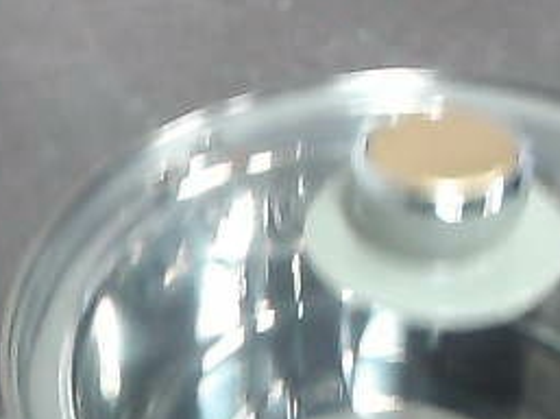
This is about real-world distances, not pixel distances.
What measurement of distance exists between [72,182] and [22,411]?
333 millimetres

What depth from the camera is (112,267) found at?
1.075 feet

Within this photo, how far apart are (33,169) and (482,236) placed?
0.40 meters

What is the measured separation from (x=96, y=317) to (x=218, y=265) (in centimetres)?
5.9

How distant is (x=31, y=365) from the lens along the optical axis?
278 millimetres

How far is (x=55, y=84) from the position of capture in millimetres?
664

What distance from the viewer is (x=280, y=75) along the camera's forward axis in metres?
0.67

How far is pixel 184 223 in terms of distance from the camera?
13.70 inches

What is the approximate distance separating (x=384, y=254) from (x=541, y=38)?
48.3 centimetres

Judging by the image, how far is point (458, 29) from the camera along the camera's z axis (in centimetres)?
70.9

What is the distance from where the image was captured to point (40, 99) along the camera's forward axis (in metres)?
0.65

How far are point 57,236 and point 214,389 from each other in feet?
0.30

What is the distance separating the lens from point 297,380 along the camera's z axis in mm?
388

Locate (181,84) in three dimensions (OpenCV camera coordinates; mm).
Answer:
(-64, -82, 660)

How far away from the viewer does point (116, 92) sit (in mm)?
654

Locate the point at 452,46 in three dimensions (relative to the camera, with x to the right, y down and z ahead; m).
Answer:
(0.117, -0.109, 0.691)

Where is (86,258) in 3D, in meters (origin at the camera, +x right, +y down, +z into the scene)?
(-0.063, 0.016, 0.320)
